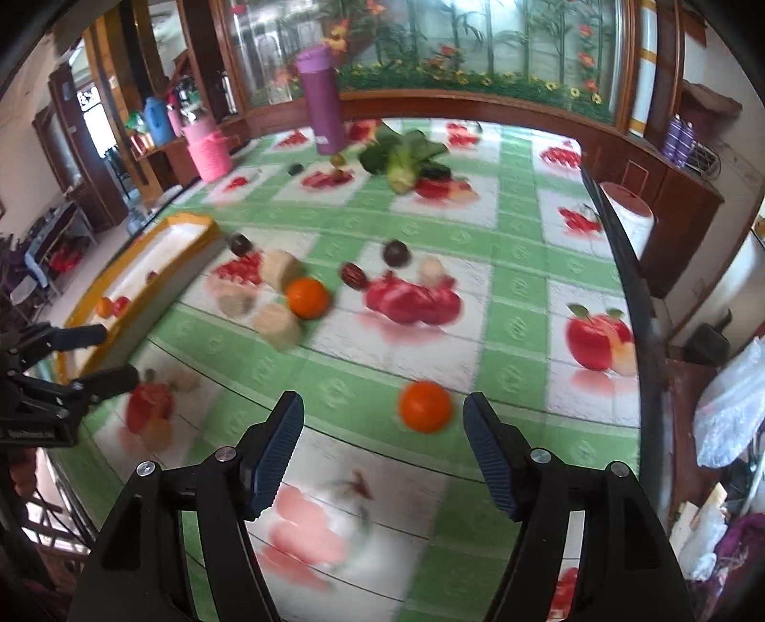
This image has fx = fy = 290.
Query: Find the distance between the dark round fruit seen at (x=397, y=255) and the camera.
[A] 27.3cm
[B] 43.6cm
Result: [A] 27.3cm
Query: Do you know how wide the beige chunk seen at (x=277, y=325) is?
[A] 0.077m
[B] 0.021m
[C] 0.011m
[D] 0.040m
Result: [D] 0.040m
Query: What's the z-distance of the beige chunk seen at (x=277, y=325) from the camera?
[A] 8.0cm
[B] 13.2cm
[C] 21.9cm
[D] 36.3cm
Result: [C] 21.9cm
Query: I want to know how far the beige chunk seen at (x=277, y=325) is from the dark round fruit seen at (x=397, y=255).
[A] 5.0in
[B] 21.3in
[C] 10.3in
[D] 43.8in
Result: [A] 5.0in
